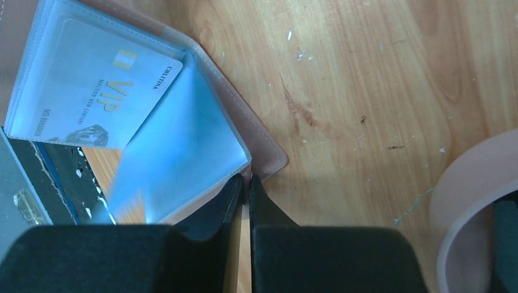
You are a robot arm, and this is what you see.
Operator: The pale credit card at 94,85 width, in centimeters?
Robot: 6.3
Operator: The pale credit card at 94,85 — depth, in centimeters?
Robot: 12.5
